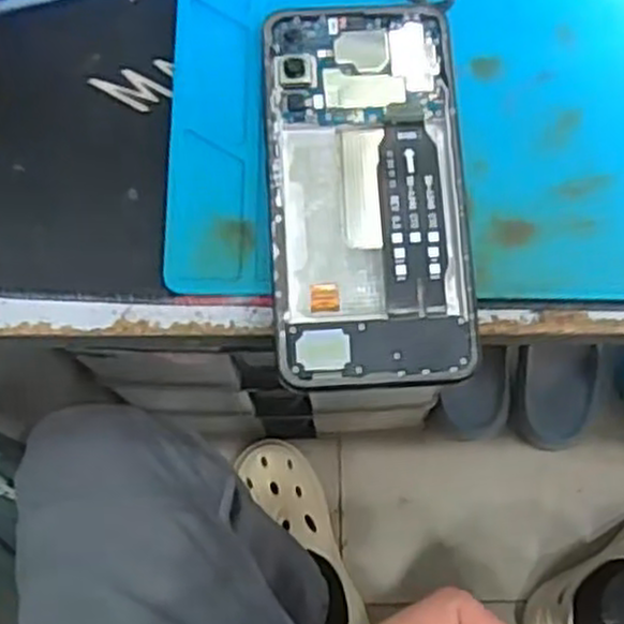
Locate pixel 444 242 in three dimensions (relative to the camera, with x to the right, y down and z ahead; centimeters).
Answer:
(5.2, -2.6, 31.5)

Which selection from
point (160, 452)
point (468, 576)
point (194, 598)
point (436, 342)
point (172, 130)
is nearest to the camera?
point (436, 342)

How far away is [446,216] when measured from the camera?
319 millimetres

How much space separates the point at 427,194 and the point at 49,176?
0.496ft

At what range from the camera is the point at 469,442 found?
0.983 m

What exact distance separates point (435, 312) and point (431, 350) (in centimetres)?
1.5

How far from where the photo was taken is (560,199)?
332 mm

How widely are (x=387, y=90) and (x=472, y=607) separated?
206 millimetres

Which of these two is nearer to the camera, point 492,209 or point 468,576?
point 492,209

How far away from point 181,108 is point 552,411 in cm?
75.3

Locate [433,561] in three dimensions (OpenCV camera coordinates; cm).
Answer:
(15.0, 30.6, 95.5)

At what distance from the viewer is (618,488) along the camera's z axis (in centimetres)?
98.4

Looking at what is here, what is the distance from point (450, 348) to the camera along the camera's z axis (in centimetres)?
30.3

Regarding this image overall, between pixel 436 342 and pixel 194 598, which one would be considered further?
pixel 194 598

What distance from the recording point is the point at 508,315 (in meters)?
0.322

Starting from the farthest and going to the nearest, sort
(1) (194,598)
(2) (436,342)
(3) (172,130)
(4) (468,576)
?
(4) (468,576) > (1) (194,598) > (3) (172,130) > (2) (436,342)

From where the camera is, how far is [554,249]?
0.326 m

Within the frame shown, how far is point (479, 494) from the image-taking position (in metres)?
0.966

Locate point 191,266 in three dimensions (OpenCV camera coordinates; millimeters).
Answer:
(-46, -16, 327)

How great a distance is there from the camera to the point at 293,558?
716 millimetres

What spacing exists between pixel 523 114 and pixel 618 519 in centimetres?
78.4

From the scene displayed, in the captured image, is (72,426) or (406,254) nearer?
(406,254)

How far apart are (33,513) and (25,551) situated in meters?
0.024
